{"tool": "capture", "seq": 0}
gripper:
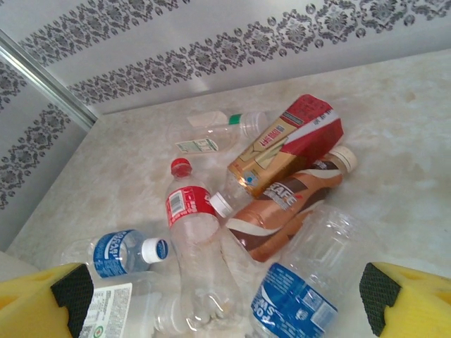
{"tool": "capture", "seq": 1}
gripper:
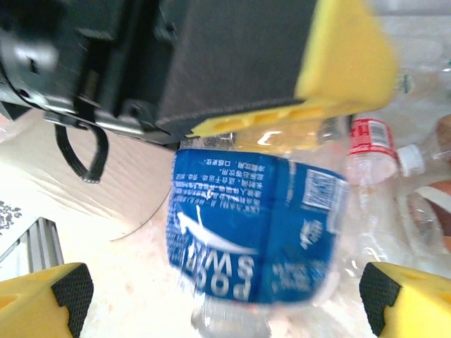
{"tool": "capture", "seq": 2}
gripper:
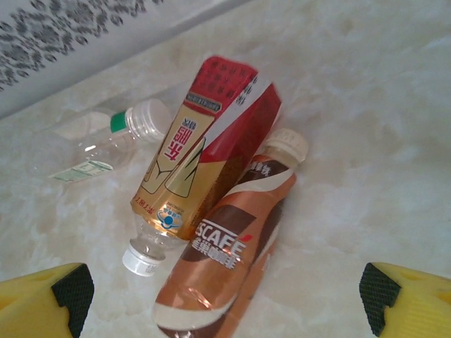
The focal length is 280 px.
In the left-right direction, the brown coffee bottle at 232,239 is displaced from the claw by 0.4 cm right.
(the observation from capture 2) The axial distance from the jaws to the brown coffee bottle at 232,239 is 7.2 cm.
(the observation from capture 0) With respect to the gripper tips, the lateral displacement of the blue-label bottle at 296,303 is 5.6 cm right.
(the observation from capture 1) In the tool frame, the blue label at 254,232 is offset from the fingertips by 0.8 cm right, 2.1 cm up and 0.4 cm back.
